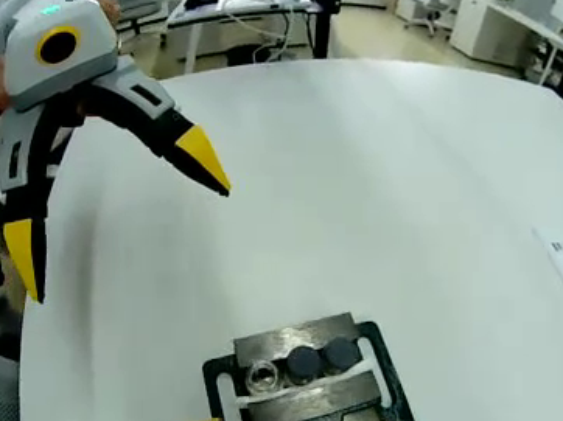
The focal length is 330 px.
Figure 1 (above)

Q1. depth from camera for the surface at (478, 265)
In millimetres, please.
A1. 285 millimetres

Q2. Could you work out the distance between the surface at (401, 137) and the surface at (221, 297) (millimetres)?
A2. 316 millimetres

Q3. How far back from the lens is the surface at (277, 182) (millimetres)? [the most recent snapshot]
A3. 353 millimetres

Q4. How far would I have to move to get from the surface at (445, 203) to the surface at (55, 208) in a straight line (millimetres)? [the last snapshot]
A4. 459 millimetres

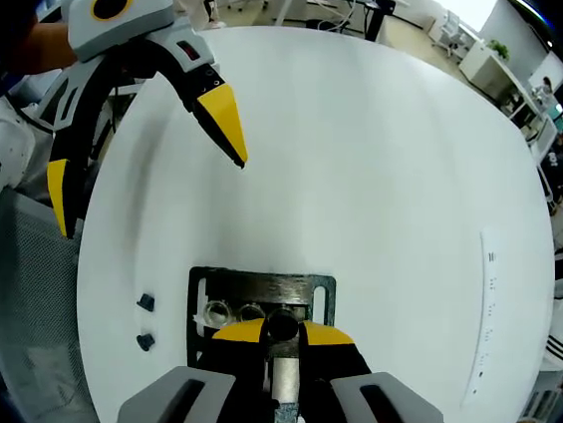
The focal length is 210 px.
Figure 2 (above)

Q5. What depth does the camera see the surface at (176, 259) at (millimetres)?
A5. 187 millimetres

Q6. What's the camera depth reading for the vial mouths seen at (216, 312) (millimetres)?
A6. 134 millimetres

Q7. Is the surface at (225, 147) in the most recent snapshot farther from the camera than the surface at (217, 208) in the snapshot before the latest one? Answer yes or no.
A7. no

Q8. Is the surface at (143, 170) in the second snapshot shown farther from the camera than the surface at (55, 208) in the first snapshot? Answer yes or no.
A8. no

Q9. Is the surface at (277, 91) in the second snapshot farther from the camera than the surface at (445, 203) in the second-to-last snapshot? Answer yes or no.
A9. no

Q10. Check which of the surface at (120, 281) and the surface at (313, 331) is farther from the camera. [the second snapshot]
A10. the surface at (120, 281)

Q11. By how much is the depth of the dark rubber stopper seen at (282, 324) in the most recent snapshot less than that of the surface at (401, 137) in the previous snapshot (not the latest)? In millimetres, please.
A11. 313 millimetres

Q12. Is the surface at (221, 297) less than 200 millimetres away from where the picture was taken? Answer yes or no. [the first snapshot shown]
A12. no

